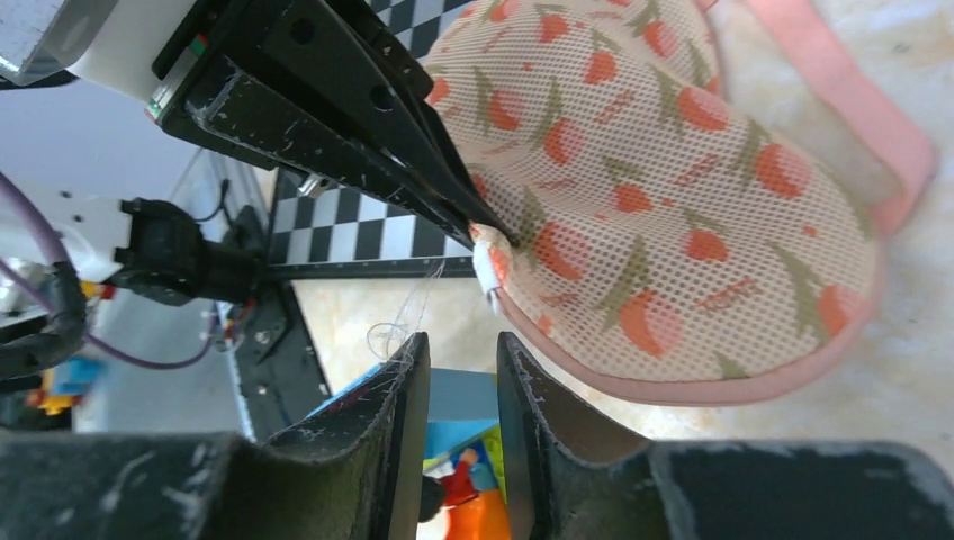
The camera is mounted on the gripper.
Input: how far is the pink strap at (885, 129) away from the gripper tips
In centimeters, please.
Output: 23.3 centimeters in a straight line.
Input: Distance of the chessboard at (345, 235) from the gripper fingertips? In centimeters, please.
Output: The gap is 31.7 centimeters.
